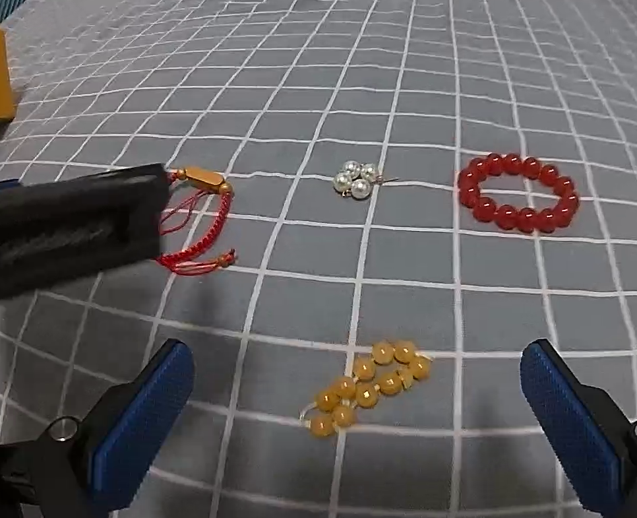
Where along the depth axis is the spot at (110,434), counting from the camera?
Close to 0.072 m.
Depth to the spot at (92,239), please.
I'd say 0.086 m.
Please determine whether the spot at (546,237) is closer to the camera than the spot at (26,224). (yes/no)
no
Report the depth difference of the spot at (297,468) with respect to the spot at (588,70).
My estimate is -0.170 m.
